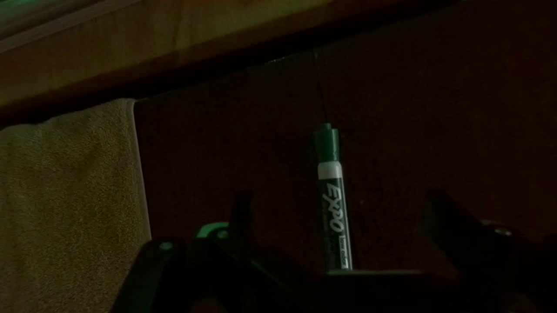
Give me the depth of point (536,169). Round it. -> approximately 20 centimetres
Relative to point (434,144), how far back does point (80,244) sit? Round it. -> approximately 7 centimetres
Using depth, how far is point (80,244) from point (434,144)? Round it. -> approximately 31 centimetres
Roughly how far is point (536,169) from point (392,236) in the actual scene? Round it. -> approximately 10 centimetres
